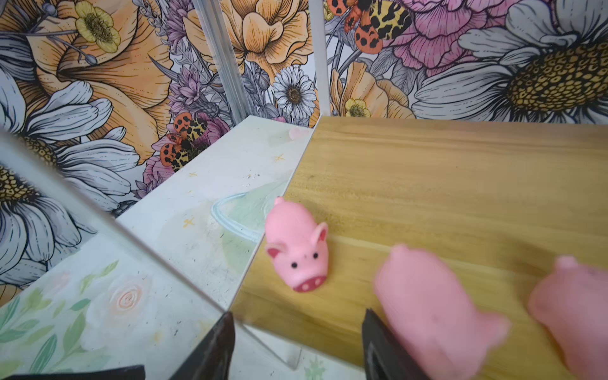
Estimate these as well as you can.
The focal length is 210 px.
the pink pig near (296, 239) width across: 1.2 inches.
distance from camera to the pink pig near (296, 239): 4.1 inches.
